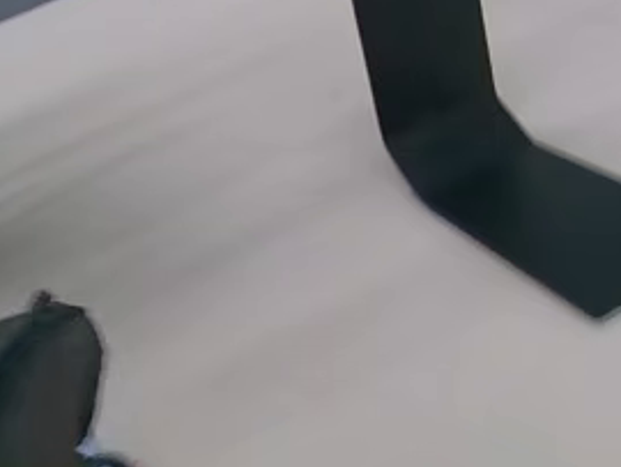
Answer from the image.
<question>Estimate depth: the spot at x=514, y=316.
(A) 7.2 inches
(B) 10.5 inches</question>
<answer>(B)</answer>
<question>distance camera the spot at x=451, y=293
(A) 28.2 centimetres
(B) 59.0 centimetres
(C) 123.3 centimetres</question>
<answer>(A)</answer>
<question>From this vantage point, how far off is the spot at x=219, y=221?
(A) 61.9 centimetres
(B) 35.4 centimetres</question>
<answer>(B)</answer>
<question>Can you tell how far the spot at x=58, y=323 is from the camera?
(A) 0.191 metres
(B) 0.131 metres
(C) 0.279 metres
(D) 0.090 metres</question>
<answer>(D)</answer>
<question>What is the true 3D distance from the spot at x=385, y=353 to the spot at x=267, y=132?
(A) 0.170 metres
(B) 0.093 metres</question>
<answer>(A)</answer>
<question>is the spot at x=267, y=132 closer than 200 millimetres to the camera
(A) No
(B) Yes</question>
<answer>(A)</answer>
